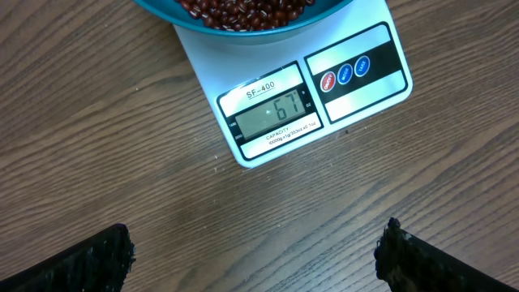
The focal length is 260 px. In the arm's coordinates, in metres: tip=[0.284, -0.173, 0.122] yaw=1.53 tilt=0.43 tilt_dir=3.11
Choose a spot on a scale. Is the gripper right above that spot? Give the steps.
Scale: pixel (290, 88)
Going straight down, the gripper lands at: (260, 182)
Gap right in the picture ≈ 0.023 m
Gap up in the picture ≈ 0.076 m
Picture right, in the arm's axes = (cos(yaw), sin(yaw)) = (cos(1.53), sin(1.53)) = (0.041, 0.999)
Picture up, in the arm's axes = (-sin(yaw), cos(yaw)) = (-0.999, 0.041)
Move = gap right × picture right + gap up × picture up = 0.023 × (0.041, 0.999) + 0.076 × (-0.999, 0.041) = (-0.075, 0.026) m
Target = tip + move = (0.284, -0.173) + (-0.075, 0.026) = (0.209, -0.147) m
Distance to move = √((-0.075)² + 0.026²) = 0.079 m
Lined up (within 0.02 m)? 0.079 ≥ 0.02, so no
